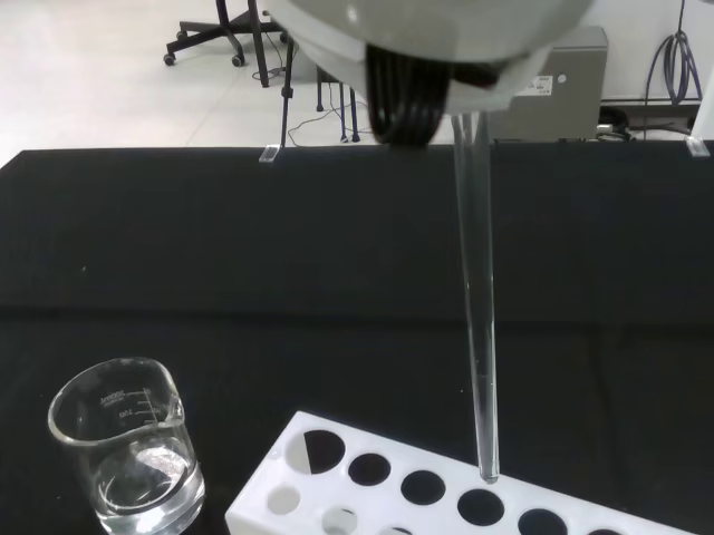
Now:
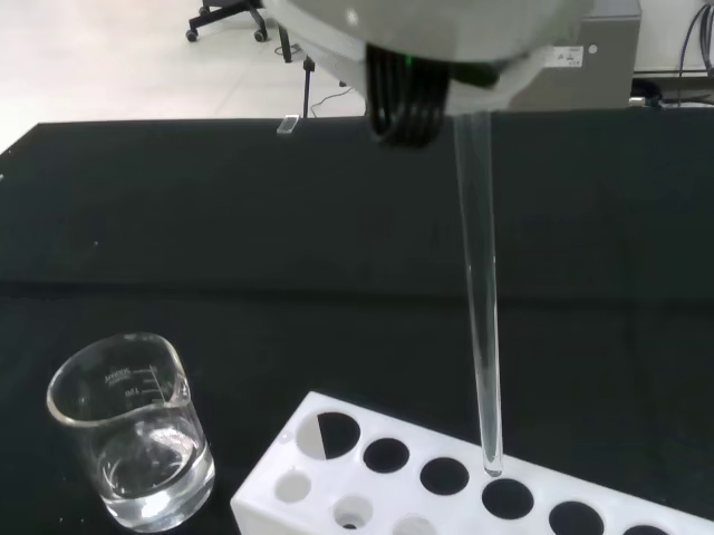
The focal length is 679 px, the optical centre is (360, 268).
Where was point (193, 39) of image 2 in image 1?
[171, 63]
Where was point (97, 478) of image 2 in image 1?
[93, 495]
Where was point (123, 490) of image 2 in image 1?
[117, 507]
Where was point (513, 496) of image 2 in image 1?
[486, 505]
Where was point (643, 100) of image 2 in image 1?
[610, 128]
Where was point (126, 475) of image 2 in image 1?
[120, 492]
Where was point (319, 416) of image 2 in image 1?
[306, 434]
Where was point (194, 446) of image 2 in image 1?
[185, 465]
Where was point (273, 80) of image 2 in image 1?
[251, 105]
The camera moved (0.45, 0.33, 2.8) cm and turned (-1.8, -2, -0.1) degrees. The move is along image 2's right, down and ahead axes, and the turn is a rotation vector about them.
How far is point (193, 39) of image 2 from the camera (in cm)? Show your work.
In image 1: (171, 63)
Lens distortion: small
Without the rotation = (171, 63) rotated by (1.8, 2, 0.1) degrees = (195, 41)
Shift in x = 195 - 193 = 2 px, too small to triangulate
Estimated depth ≈ 326.3 cm
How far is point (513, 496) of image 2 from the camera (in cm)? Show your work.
In image 1: (486, 505)
Lens distortion: small
Without the rotation = (486, 505) rotated by (1.8, 2, 0.1) degrees = (509, 483)
Shift in y = 483 - 496 = -13 px
Pixels from centre = 483 - 268 = 215 px
Depth = (focal length · move down - pixels from centre · move ahead) / shift = (679 · 0.33 - 215 · 2.8) / (-13) = (224.07 - 602) / (-13) = -377.93 / (-13) = 29.1 cm
